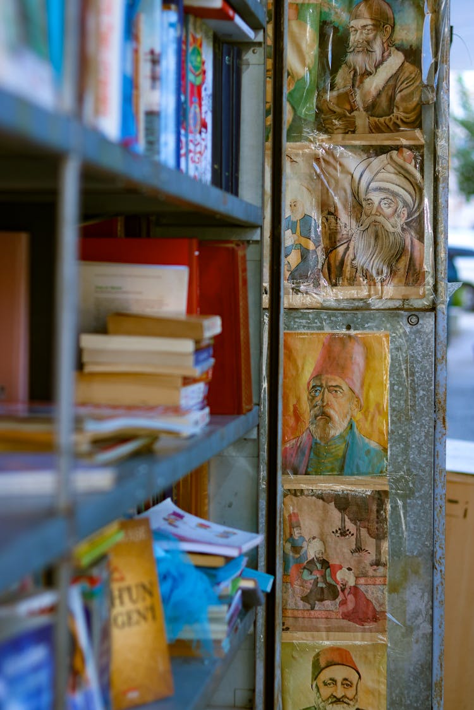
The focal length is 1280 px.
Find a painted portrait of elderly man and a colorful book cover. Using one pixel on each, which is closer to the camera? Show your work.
Painted portrait of elderly man: pixel (335, 404), depth ~ 240.3 cm
Colorful book cover: pixel (206, 108), depth ~ 185.4 cm
Depths: 185.4 < 240.3
Closer: colorful book cover
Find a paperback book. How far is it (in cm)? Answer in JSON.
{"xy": [198, 532], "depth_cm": 190.9}
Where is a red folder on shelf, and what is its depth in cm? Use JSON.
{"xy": [234, 324], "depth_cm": 196.6}
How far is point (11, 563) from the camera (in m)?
1.260
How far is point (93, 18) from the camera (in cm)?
140.0
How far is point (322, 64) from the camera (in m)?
2.383
